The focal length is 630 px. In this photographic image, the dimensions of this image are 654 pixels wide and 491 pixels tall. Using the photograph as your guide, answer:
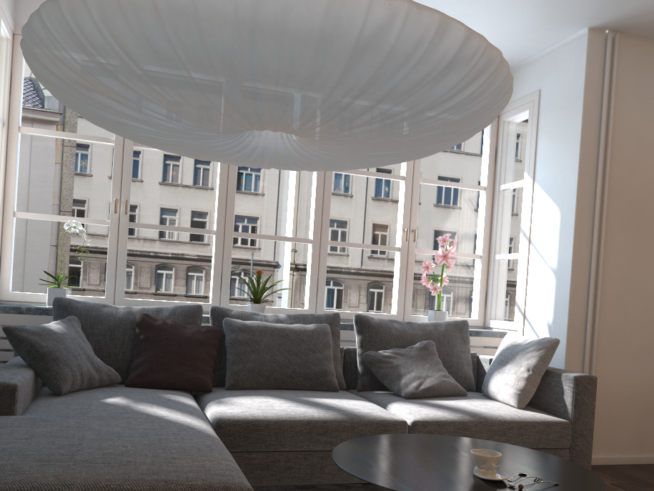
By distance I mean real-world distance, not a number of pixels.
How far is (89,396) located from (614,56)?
374 cm

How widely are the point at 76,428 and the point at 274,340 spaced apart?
149 cm

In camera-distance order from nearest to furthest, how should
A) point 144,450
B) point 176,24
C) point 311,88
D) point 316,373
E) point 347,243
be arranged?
point 176,24, point 311,88, point 144,450, point 316,373, point 347,243

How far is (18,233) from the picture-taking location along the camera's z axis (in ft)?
185

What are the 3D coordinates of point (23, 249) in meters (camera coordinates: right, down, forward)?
(-27.13, 0.32, 56.27)

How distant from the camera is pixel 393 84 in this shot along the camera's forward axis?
1.57 m

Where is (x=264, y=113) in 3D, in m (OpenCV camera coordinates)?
(-0.16, -0.35, 1.71)

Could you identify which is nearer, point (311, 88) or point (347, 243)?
point (311, 88)

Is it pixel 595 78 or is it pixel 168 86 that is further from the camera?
pixel 595 78

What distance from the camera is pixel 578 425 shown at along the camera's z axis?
11.0 feet

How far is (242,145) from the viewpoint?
2.15 metres

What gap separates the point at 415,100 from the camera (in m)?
1.66

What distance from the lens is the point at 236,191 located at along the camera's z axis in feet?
192

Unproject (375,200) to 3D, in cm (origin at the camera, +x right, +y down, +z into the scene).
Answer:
(416, -382, 5493)

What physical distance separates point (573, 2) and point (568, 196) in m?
1.15

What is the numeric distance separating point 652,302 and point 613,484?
4.26 feet

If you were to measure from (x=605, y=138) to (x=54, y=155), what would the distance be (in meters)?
59.5

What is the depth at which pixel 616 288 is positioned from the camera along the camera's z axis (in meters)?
4.16

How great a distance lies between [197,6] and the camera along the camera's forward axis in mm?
1374

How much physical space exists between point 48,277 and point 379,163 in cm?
5969

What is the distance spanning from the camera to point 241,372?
342 centimetres

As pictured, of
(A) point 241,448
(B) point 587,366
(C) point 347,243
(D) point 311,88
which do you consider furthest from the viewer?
(C) point 347,243

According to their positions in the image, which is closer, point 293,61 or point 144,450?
point 293,61
